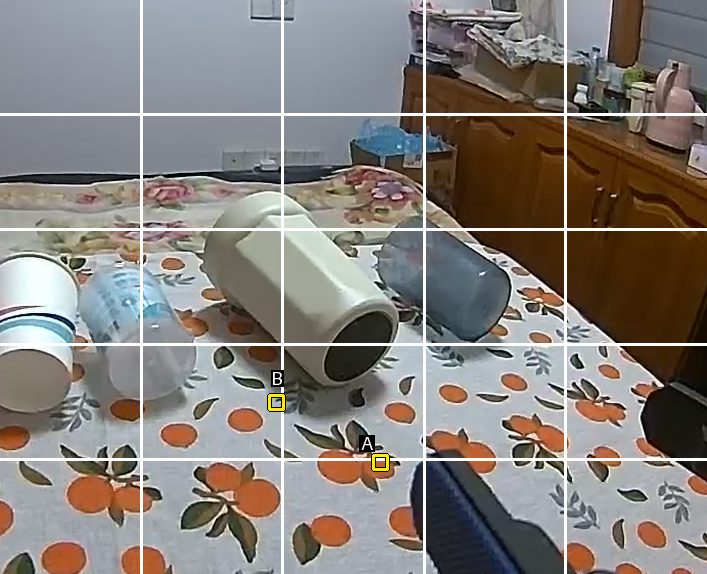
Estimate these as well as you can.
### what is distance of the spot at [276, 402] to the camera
38.8 cm.

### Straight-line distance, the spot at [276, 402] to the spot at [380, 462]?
7.9 cm.

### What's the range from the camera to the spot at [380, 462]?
35.4 cm.

